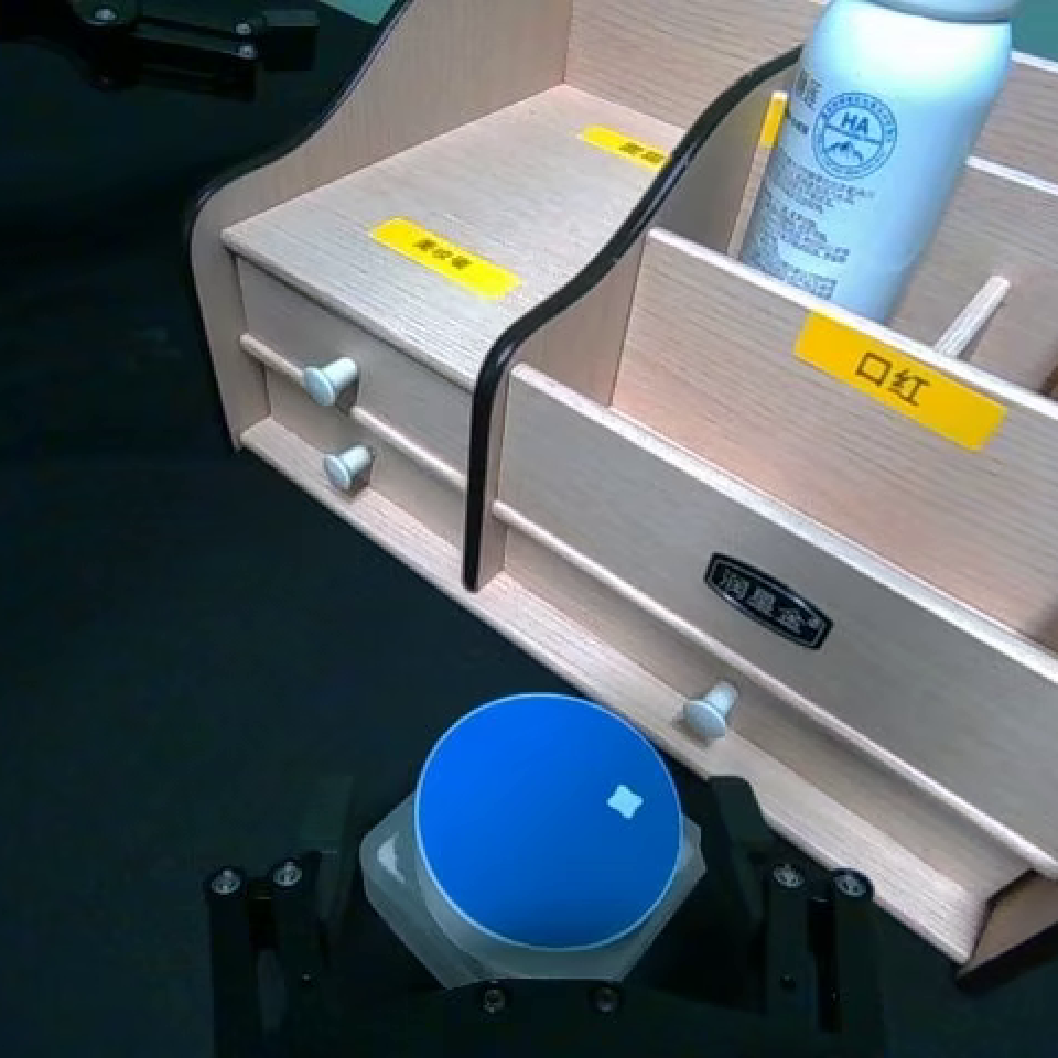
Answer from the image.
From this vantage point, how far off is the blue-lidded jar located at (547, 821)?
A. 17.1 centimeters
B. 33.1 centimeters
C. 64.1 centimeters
A

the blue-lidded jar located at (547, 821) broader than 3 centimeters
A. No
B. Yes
B

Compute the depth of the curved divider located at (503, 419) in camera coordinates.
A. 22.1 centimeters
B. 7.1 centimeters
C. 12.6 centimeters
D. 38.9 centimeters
A

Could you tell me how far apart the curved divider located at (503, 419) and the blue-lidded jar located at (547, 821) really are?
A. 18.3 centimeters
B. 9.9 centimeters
B

